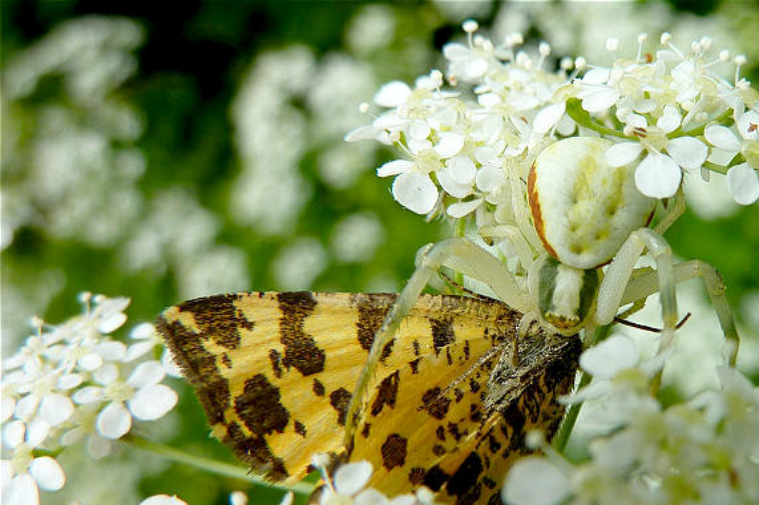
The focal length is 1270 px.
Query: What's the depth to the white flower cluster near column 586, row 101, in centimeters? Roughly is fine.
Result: 6cm
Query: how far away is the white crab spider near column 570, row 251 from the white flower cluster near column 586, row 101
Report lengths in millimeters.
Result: 8mm
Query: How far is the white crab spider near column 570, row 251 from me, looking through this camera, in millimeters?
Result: 58mm
